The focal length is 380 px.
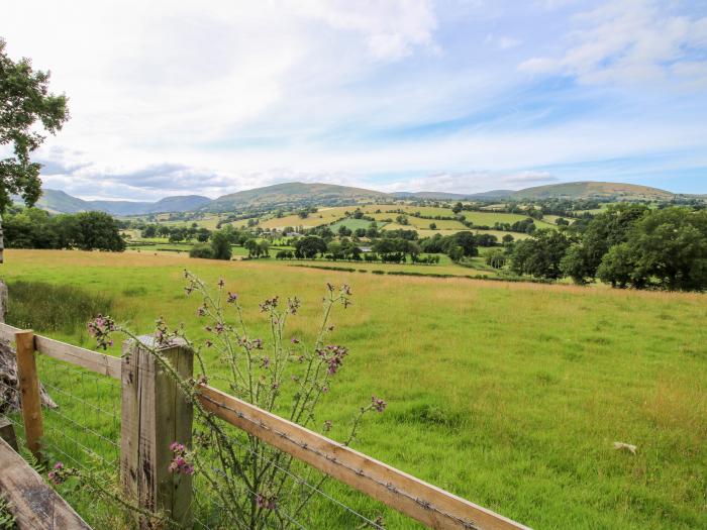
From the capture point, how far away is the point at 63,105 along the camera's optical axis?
15094 mm

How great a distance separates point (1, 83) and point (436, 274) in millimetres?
53229

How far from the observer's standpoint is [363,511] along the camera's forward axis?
4.52 m

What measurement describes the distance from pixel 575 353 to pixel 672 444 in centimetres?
470

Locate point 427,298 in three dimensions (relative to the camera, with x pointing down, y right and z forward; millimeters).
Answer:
(1577, 3513, 18219)

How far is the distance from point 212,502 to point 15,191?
56.5ft

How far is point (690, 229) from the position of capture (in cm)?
3775

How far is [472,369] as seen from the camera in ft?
30.6

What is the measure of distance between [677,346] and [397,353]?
850 cm

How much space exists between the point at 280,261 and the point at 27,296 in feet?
198

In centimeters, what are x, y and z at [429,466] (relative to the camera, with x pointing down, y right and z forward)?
(285, 108, 543)

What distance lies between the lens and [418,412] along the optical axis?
7152 millimetres

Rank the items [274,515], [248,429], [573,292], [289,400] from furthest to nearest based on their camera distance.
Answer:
[573,292], [289,400], [274,515], [248,429]

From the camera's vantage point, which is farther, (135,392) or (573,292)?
(573,292)

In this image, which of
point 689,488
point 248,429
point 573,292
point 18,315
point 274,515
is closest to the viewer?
point 248,429

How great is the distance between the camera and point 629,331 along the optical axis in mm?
13086

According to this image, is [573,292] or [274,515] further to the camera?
[573,292]

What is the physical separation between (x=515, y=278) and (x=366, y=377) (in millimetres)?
55973

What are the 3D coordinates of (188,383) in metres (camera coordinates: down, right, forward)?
(0.80, -1.11, 2.59)

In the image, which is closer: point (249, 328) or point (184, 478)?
point (184, 478)

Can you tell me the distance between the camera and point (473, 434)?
21.0ft

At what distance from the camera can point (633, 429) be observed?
6590 millimetres

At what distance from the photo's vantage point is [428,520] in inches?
71.5
